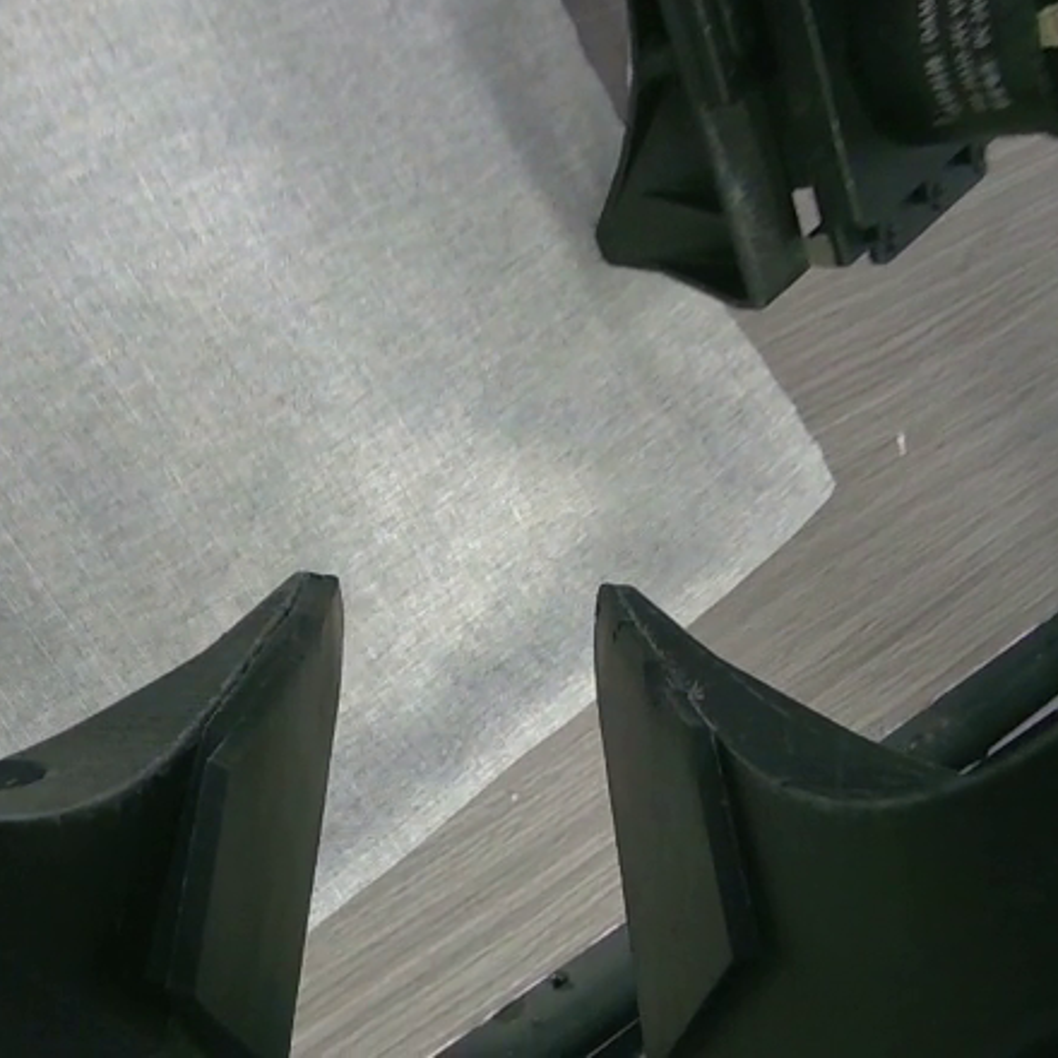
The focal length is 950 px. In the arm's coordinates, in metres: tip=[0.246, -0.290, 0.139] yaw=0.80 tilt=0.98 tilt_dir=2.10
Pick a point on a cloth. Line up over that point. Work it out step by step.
Cloth: at (159, 275)
Spot straight below the gripper: (302, 573)
Error right in the picture: about -0.039 m
Error up in the picture: about 0.079 m
Picture right, in the arm's axes = (cos(yaw), sin(yaw)) = (cos(0.80), sin(0.80)) = (0.697, 0.717)
Picture up, in the arm's axes = (-sin(yaw), cos(yaw)) = (-0.717, 0.697)
Move = error right * picture right + error up * picture up = -0.039 * (0.697, 0.717) + 0.079 * (-0.717, 0.697) = (-0.084, 0.027) m
Goal = tip + move = (0.246, -0.290) + (-0.084, 0.027) = (0.162, -0.263) m
Length of the move = sqrt((-0.084)^2 + 0.027^2) = 0.088 m
Lined up already (within 0.02 m)? 0.088 >= 0.02, so no
